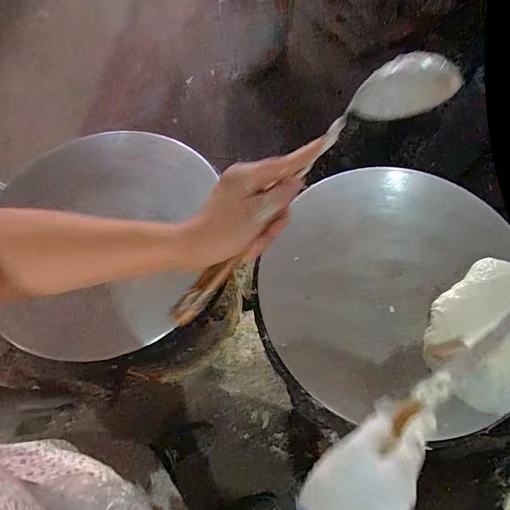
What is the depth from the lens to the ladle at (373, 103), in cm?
35.4
